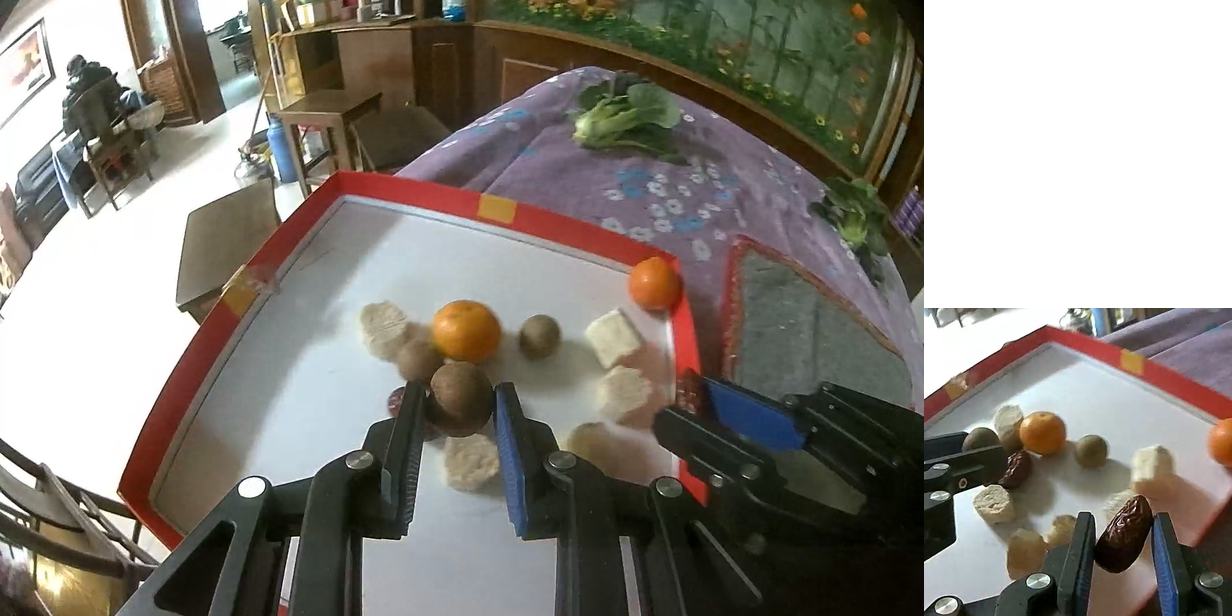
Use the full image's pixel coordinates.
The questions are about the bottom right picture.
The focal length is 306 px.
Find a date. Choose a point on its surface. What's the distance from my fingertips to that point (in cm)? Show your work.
Where the fingertips would meet: at (1120, 529), depth ≈ 12.9 cm
Date: at (1123, 533), depth ≈ 11.5 cm
Ahead = object depth − fingertip depth = 11.5 − 12.9 = -1.4 cm
Right of the fingertips ≈ 0.1 cm
Down from the fingertips ≈ -0.2 cm
Distance = √(ahead² + right² + down²) = √((-1.4)² + 0.1² + (-0.2)²) = 1.4 cm
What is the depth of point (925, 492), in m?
0.098
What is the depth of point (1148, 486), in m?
0.173
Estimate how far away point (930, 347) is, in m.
2.434
